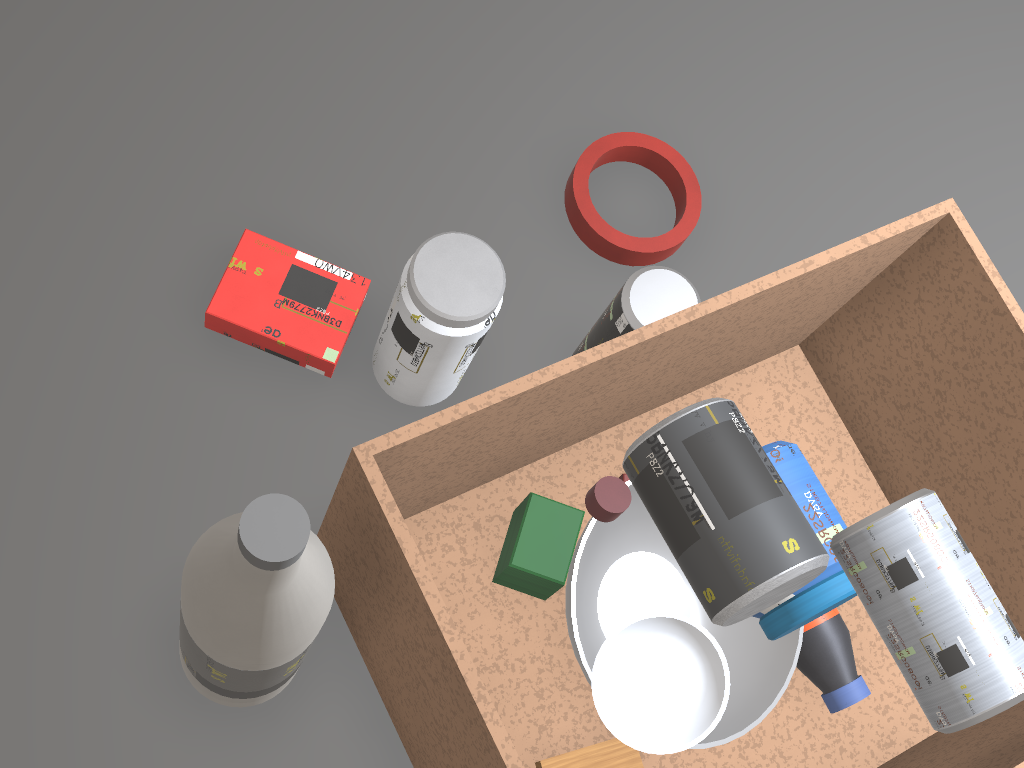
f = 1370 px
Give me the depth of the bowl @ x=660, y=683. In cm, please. 81.9
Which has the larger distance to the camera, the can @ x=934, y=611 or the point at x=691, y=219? point at x=691, y=219
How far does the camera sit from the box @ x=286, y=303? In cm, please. 91.3
